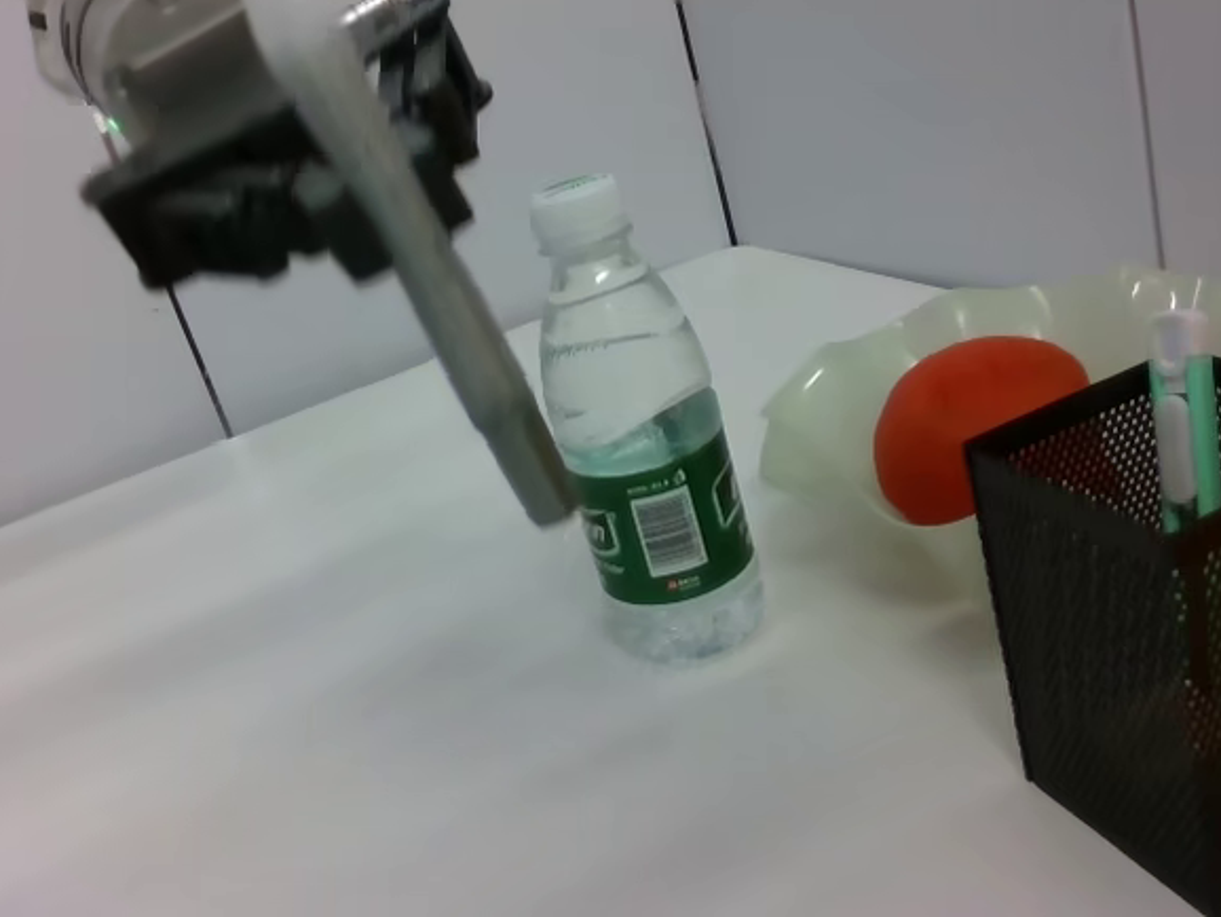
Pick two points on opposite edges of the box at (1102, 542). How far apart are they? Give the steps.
Physical span ≈ 11.9 cm
Edges: (1102, 381), (1102, 835)
Apparent span = 835 - 381 = 454 px
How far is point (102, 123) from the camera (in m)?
0.823
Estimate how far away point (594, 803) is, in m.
0.412
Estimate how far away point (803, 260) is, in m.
0.902
